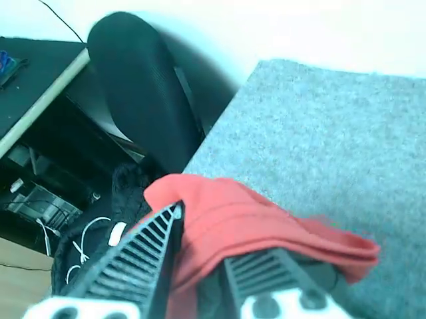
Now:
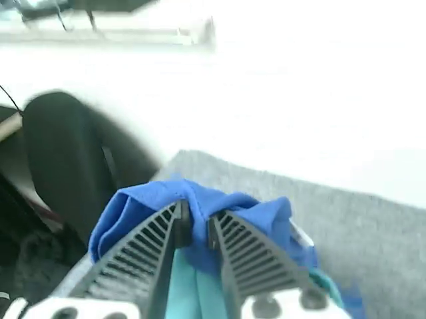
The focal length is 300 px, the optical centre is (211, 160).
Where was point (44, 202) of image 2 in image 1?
[125, 134]
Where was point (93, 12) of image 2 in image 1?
out of view
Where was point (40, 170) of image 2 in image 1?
[116, 102]
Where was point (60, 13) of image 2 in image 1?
out of view
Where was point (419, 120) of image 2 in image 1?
out of view
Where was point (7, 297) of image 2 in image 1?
[108, 222]
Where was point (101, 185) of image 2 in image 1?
[179, 110]
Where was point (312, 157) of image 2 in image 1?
out of view
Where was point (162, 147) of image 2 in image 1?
[237, 62]
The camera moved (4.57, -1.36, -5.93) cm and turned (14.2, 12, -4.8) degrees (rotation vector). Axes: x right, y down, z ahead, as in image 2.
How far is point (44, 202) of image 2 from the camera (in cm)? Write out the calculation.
Match in image 1: (125, 134)
Lens distortion: small
Without the rotation = (125, 134) rotated by (-14.2, -12, 4.8) degrees = (50, 199)
Parallax in x = 50 - 44 = 6 px, too small to triangulate
Depth by eye ≈ 78.4 cm
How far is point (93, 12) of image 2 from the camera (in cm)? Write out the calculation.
Match in image 1: out of view, so can't triangulate
Depth by eye ≈ 50.8 cm
